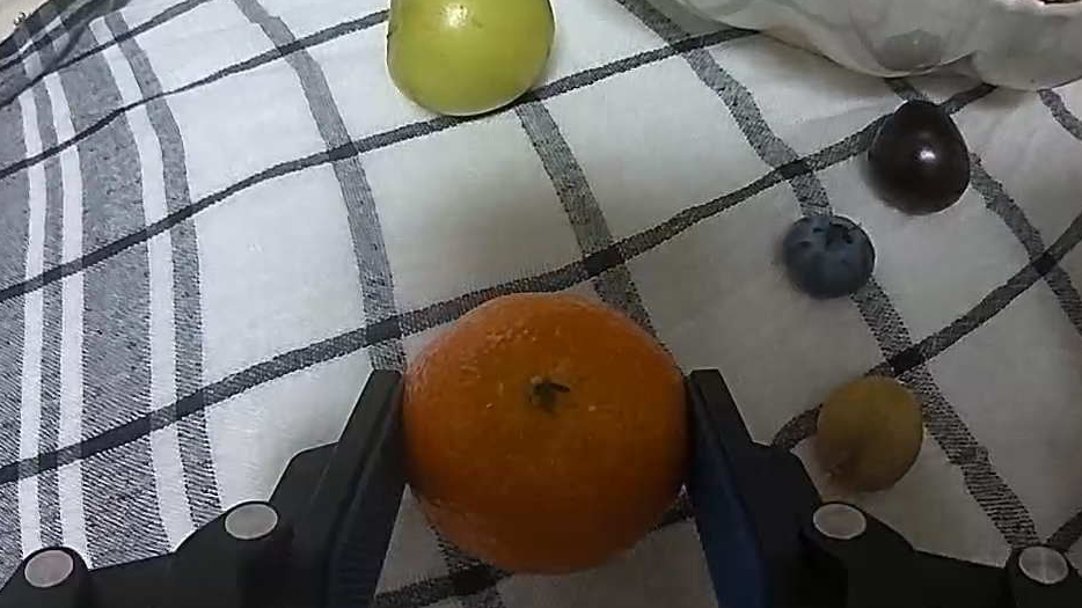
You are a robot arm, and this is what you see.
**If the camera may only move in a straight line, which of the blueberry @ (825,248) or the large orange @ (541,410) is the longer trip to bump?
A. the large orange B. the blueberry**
B

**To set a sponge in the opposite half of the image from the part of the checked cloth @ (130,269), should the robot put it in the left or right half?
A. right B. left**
A

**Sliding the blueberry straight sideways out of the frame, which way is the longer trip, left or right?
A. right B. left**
B

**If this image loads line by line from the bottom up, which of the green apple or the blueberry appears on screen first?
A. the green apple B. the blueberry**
B

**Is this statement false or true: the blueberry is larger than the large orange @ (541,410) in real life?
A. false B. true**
A

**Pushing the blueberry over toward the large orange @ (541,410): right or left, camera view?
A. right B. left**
B

